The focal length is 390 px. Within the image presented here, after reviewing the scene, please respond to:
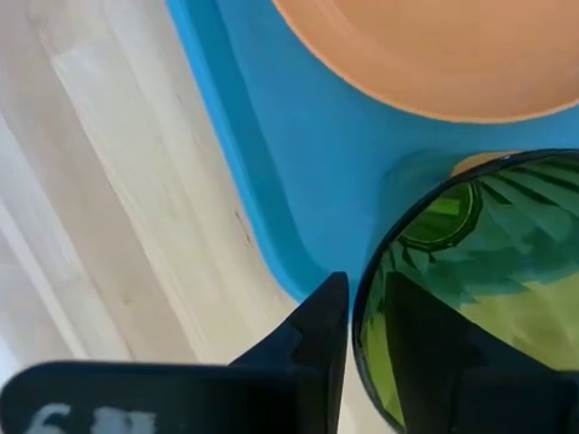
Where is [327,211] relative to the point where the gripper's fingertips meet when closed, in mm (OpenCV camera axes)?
(5, -24, 148)

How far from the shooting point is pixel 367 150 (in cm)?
24.5

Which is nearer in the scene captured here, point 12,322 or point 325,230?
point 325,230

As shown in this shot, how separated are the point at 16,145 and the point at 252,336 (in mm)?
210

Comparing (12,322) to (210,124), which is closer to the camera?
(210,124)

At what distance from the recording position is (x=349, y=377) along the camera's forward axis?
28.4 cm

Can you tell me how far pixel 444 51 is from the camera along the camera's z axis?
0.716ft

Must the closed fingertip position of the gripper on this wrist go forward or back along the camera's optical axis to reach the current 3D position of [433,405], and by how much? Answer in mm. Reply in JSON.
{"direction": "back", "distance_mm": 40}

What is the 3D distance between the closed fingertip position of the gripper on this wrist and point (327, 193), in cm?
15.0

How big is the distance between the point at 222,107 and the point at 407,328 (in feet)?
0.618

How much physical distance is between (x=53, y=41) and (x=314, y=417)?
30.0cm

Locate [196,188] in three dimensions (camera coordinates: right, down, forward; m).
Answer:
(-0.062, -0.019, 0.270)

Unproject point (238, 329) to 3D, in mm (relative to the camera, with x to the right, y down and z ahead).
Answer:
(-37, 83, 289)

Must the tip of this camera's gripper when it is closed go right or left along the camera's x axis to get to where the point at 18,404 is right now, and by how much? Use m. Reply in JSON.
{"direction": "left", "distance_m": 0.047}

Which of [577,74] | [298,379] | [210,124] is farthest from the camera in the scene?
[210,124]

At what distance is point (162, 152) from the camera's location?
0.879 feet

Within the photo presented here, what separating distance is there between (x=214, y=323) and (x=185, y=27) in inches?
7.73

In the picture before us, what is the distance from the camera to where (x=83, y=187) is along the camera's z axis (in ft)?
0.928

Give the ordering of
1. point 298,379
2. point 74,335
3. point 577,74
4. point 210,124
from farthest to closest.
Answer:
1. point 74,335
2. point 210,124
3. point 577,74
4. point 298,379

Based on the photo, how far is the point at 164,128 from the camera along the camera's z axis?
0.264m

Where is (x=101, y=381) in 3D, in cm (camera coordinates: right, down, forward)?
(-1.7, 1.5, 3.7)

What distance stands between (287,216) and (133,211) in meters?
0.109

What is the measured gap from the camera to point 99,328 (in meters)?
0.308

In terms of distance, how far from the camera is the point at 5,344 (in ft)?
1.066

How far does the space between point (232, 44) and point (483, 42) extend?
147 millimetres

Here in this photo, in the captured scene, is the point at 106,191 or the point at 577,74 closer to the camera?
the point at 577,74

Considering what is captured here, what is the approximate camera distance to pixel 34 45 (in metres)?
0.265
